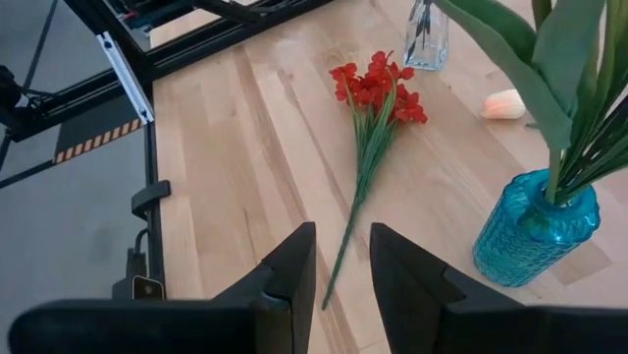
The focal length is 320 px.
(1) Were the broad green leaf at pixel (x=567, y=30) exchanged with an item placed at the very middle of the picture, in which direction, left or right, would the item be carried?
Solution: right
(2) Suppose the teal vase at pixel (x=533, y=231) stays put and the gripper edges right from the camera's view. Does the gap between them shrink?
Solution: yes
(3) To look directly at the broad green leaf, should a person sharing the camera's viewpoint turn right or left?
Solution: right
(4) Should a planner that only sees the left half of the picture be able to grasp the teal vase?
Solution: no
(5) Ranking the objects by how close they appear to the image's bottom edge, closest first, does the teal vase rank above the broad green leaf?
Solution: yes
